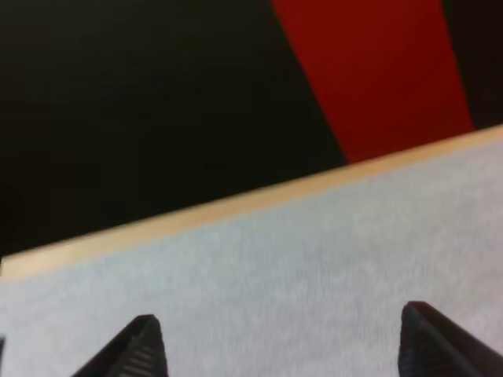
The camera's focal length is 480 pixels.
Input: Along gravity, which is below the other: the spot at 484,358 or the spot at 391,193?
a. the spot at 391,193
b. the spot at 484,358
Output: a
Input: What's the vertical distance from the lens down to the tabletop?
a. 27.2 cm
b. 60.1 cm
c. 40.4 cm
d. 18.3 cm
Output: c
